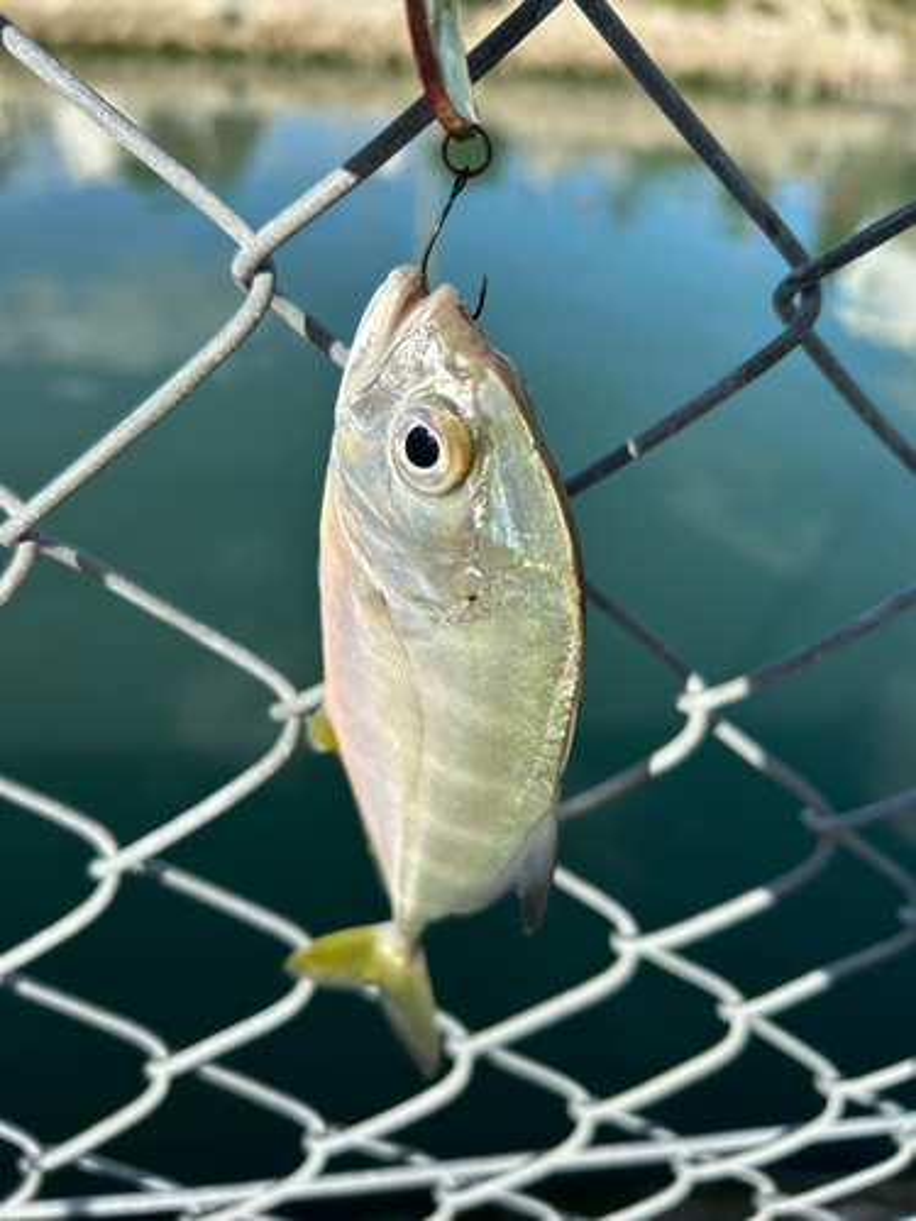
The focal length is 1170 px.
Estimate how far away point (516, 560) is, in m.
0.200
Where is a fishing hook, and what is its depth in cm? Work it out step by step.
Pixel: (455, 194)
Endpoints: (470, 128), (475, 321)
Span in the image = sqrt((475 - 470)^2 + (321 - 128)^2) = 193 px
Actual span: about 3.0 cm
Depth = focal length * actual span / span in the image = 1170 * 3.0 / 193 = 18.2 cm
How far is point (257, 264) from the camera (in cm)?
19.0
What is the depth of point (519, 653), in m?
0.207
